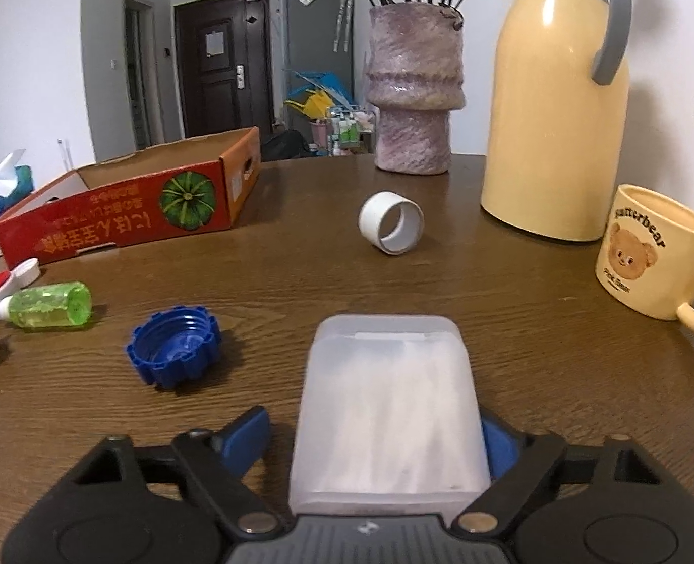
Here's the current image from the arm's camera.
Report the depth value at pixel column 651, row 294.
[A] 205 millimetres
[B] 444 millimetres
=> A
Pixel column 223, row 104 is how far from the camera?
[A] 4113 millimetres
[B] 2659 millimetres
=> A
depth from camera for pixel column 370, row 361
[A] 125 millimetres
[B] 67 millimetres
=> A
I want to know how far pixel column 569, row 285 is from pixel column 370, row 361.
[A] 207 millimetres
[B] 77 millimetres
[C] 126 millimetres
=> A
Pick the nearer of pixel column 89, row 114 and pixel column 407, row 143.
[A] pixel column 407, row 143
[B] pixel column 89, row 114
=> A
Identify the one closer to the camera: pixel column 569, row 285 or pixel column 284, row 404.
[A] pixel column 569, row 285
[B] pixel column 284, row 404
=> B
